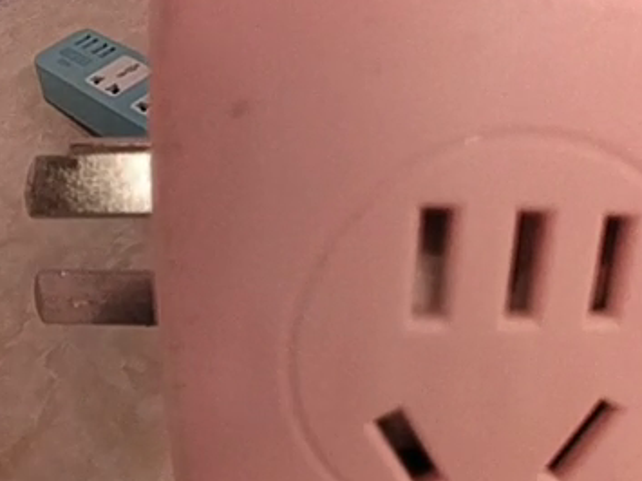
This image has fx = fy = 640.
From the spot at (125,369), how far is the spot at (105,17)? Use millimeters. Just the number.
309
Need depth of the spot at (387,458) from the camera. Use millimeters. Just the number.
43
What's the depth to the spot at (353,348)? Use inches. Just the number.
1.6
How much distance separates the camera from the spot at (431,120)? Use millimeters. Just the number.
36
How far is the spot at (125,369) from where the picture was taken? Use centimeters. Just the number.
31.0
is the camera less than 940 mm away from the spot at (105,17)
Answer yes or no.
Yes.
